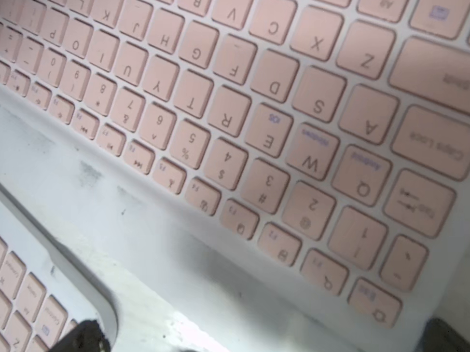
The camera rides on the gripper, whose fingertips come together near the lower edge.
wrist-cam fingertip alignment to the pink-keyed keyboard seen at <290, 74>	Right 0.9 cm, up 5.9 cm.
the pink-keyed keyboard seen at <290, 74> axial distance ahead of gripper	5.2 cm.
